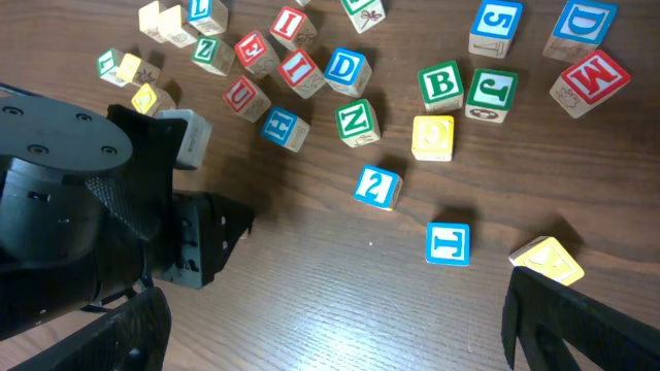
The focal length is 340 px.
Question: If the yellow cube at pixel (541, 256) slid steadily leftward across the picture while the blue-faced cube at pixel (378, 183) stayed put, would their side-to-side gap shrink at first?
Answer: yes

Question: Which of the yellow cube at pixel (541, 256) or the blue-faced cube at pixel (378, 183) sits with a smaller gap to the image's upper border?
Answer: the blue-faced cube

Question: A guess about which side of the yellow cube at pixel (541, 256) the blue-faced cube at pixel (378, 183) is on turned out correct. Which side was guessed, left or right?
Answer: left

